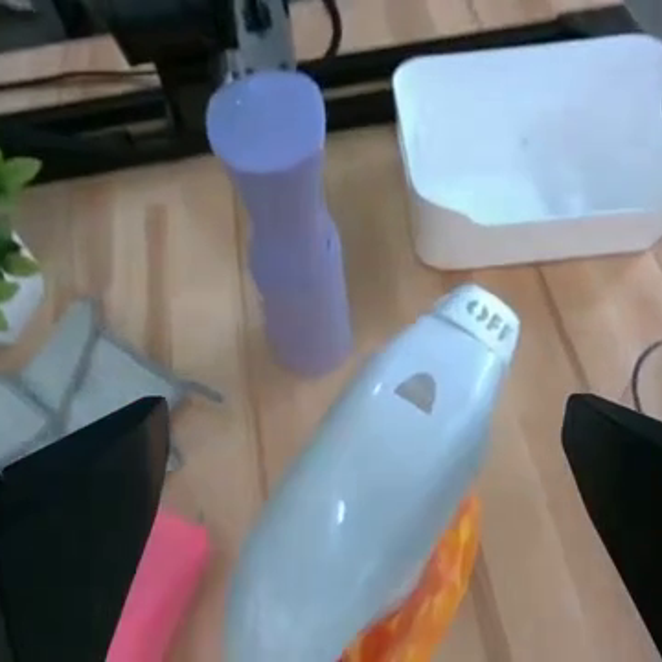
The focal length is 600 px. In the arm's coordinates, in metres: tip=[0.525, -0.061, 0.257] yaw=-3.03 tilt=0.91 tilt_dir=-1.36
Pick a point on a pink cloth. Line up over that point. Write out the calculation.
Pink cloth: pixel (173, 559)
Going straight down, the gripper lands at: (401, 600)
Error right in the image ≈ -0.117 m
Error up in the image ≈ 0.015 m
Image right, in the arm's axes = (cos(yaw), sin(yaw)) = (cos(-3.03), sin(-3.03)) = (-0.994, -0.111)
Image up, in the arm's axes = (-sin(yaw), cos(yaw)) = (0.111, -0.994)
Move = error right × image right + error up × image up = -0.117 × (-0.994, -0.111) + 0.015 × (0.111, -0.994) = (0.118, -0.002) m
New position = tip + move = (0.525, -0.061) + (0.118, -0.002) = (0.643, -0.063) m
Length of the move = √(0.118² + (-0.002)²) = 0.118 m
Lined up already (within 0.02 m)? 0.118 ≥ 0.02, so no
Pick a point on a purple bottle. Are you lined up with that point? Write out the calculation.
Purple bottle: pixel (263, 118)
Going straight down, the gripper lands at: (401, 600)
Error right in the image ≈ -0.043 m
Error up in the image ≈ 0.157 m
Image right, in the arm's axes = (cos(yaw), sin(yaw)) = (cos(-3.03), sin(-3.03)) = (-0.994, -0.111)
Image up, in the arm's axes = (-sin(yaw), cos(yaw)) = (0.111, -0.994)
Move = error right × image right + error up × image up = -0.043 × (-0.994, -0.111) + 0.157 × (0.111, -0.994) = (0.060, -0.151) m
New position = tip + move = (0.525, -0.061) + (0.060, -0.151) = (0.585, -0.212) m
Length of the move = √(0.060² + (-0.151)²) = 0.162 m
Lined up (within 0.02 m)? 0.162 ≥ 0.02, so no
